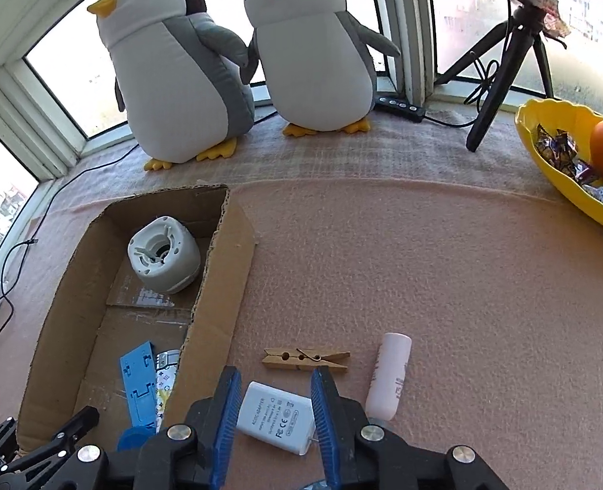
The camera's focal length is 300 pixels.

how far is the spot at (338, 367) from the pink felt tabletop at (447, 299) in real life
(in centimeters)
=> Approximately 9.5 cm.
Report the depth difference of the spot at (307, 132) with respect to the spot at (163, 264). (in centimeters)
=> 14.0 cm behind.
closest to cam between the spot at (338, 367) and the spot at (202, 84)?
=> The spot at (338, 367), I think.
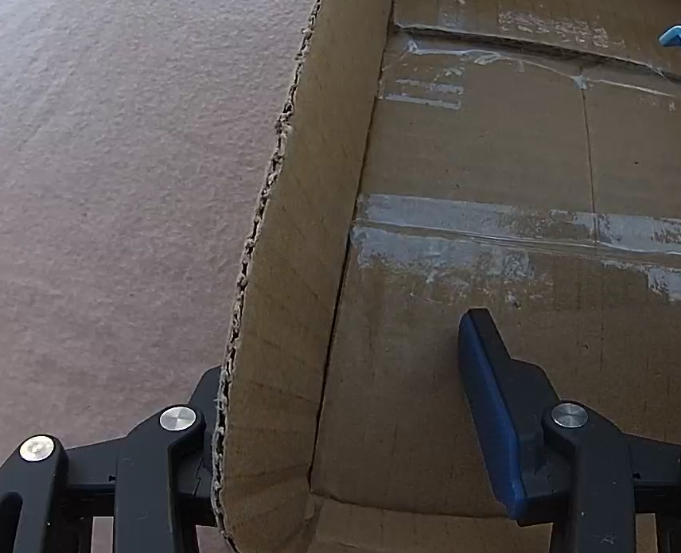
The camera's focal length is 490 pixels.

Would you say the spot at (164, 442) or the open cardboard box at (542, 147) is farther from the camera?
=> That's the open cardboard box at (542, 147).
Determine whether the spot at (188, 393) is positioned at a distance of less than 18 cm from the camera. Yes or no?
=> yes
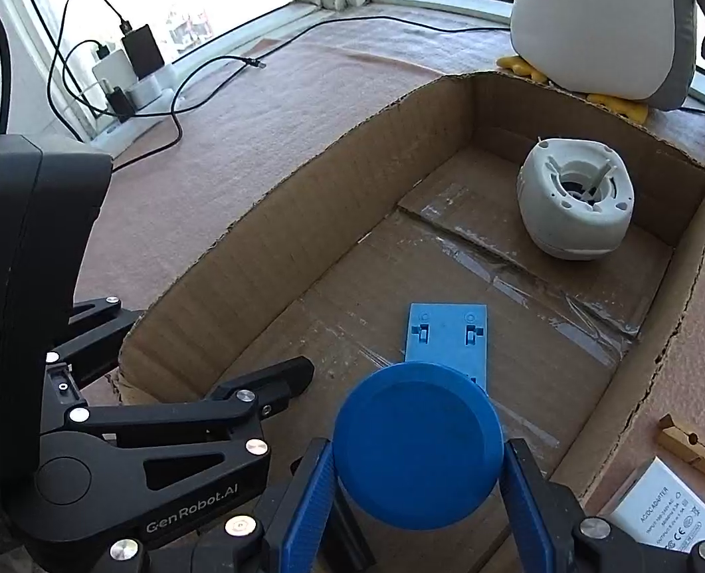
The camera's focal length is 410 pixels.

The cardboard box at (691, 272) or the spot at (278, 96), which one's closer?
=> The nearer one is the cardboard box at (691, 272).
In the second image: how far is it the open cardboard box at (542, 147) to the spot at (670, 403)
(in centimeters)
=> roughly 9.3 cm
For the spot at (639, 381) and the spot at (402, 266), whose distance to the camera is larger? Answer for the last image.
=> The spot at (402, 266) is farther.
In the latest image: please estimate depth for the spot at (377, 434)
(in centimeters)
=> About 10.7 cm from the camera.
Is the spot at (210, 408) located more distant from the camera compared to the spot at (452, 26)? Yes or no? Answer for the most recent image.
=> no
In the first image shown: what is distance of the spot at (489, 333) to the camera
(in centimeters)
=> Its depth is about 18.1 cm.
